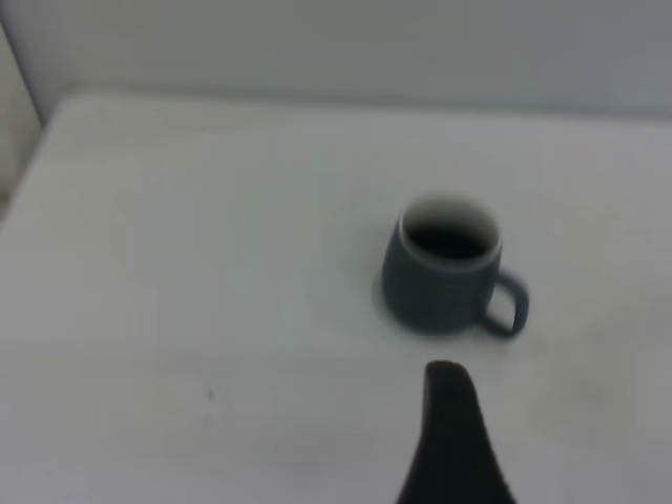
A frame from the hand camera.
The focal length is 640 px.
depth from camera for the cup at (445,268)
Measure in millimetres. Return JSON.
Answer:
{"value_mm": 472}
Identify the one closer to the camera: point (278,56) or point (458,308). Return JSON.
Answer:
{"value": "point (458,308)"}
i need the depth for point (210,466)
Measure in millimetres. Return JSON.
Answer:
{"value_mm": 451}
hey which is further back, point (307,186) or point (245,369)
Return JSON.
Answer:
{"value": "point (307,186)"}
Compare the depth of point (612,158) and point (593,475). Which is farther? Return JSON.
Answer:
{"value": "point (612,158)"}
